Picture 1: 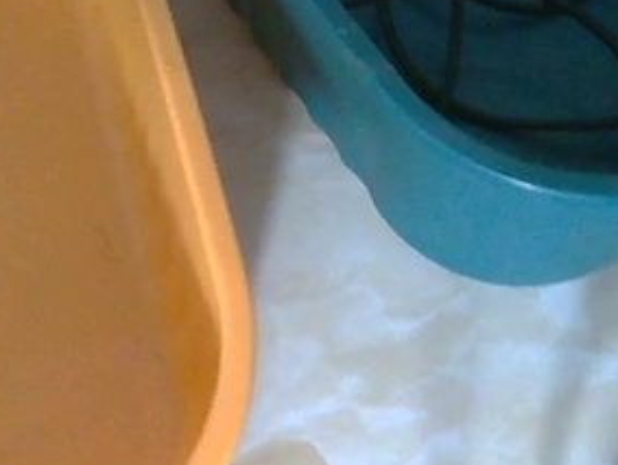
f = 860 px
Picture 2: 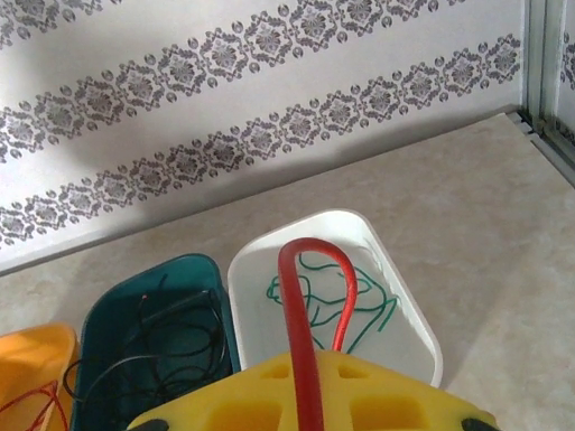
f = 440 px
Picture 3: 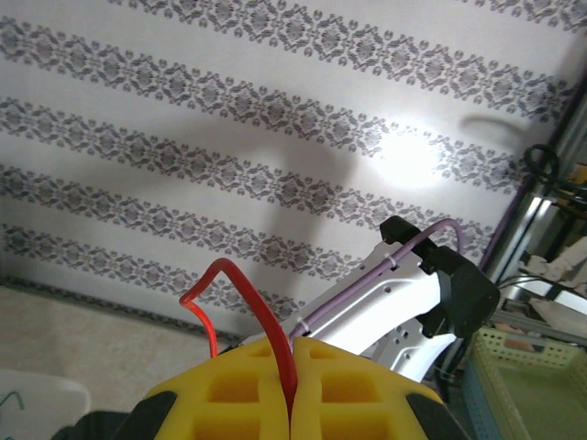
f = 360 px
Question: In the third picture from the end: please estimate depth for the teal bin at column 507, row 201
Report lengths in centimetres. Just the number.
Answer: 17.0

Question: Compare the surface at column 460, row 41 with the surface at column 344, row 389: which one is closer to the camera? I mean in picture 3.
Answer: surface at column 344, row 389

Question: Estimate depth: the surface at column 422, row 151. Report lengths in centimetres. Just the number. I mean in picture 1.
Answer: 17.1

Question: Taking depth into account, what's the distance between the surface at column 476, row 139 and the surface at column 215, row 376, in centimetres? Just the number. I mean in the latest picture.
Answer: 68.0

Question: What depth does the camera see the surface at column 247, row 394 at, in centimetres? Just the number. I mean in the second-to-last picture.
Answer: 7.2

